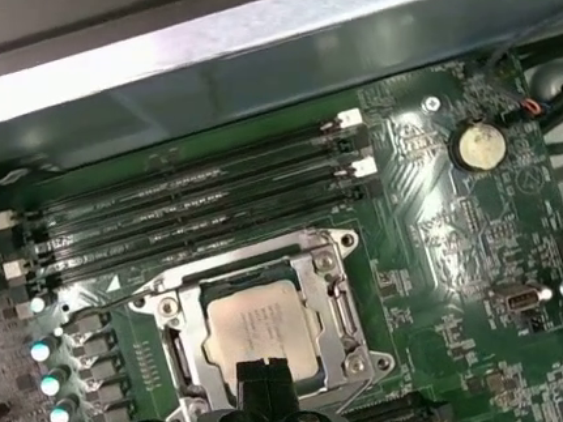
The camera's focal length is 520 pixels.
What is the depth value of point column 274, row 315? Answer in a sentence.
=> The depth is 22.0 cm.
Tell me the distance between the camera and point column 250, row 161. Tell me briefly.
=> 22.3 cm, roughly.
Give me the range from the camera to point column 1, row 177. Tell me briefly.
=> Maybe 19.4 cm.
